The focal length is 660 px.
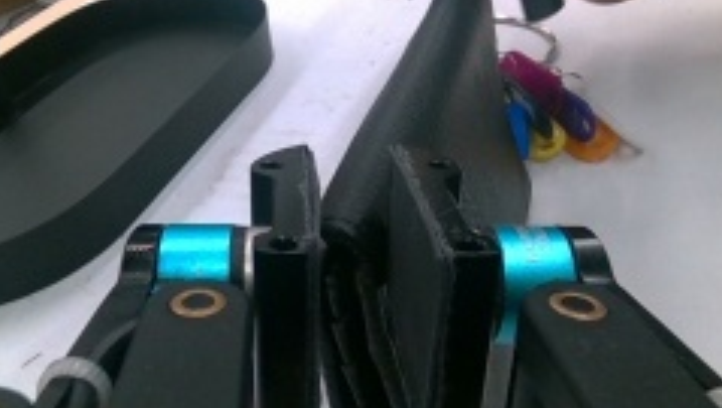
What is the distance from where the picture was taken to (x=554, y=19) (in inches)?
16.94

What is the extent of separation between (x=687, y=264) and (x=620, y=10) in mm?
233

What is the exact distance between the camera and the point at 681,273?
9.93 inches

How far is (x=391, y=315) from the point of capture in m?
0.097

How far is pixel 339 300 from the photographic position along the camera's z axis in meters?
0.095

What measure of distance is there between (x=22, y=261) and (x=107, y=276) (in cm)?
3.4

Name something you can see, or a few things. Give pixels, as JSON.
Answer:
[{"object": "wallet", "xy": [445, 61]}]

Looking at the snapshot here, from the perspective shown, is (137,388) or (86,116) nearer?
(137,388)

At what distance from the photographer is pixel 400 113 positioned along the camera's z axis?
158mm

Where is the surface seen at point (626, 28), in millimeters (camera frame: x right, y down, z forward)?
(159, -106, 411)

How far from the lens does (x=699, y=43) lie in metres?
0.390

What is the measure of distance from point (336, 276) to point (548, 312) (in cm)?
3.2

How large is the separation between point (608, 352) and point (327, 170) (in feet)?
0.832

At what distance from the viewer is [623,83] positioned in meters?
0.362

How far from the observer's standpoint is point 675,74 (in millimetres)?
366

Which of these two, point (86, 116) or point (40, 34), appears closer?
point (86, 116)

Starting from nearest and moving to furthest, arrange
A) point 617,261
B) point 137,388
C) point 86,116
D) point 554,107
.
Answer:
point 137,388, point 617,261, point 554,107, point 86,116

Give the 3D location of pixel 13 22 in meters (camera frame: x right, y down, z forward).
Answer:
(-1.216, -0.635, 2.157)
